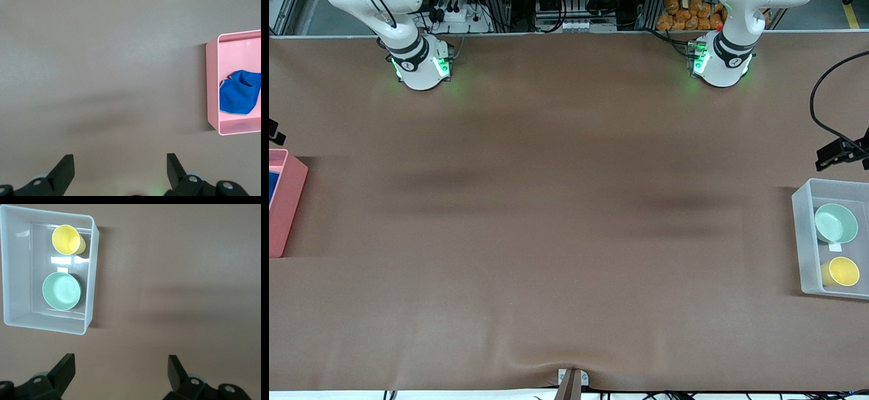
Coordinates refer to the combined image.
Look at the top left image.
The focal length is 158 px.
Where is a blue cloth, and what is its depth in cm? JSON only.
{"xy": [240, 98], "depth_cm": 55.9}
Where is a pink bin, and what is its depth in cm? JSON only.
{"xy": [211, 90], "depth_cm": 55.2}
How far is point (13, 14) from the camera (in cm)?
55.3
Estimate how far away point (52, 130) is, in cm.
63.5
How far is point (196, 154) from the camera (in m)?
0.644
